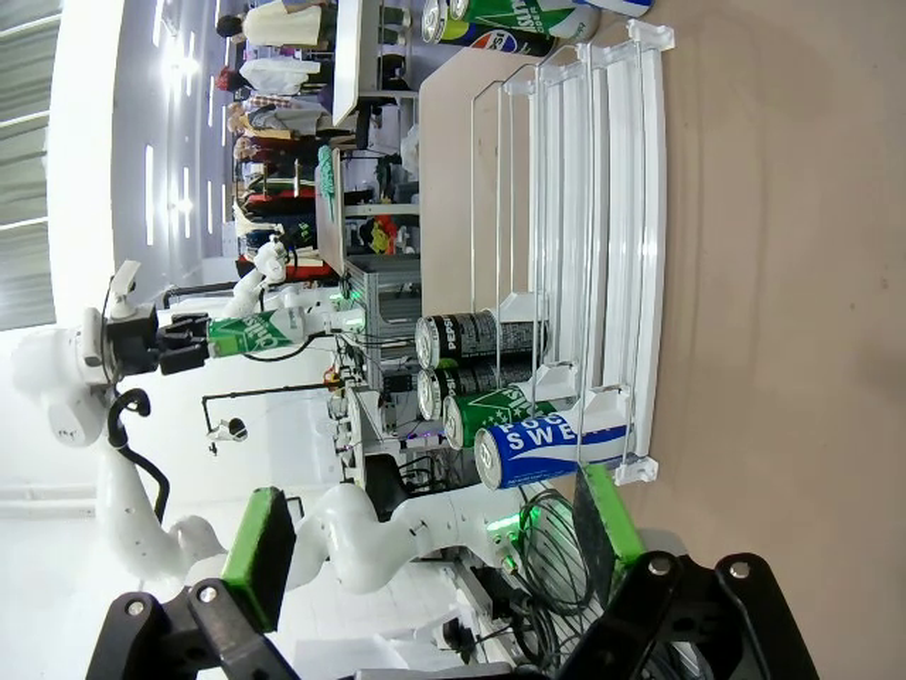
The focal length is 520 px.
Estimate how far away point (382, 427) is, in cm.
345.0
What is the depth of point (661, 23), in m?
0.331
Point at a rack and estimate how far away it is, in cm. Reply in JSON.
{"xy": [583, 112], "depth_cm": 44.6}
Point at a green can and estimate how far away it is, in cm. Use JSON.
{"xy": [467, 414], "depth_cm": 46.2}
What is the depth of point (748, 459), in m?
0.320
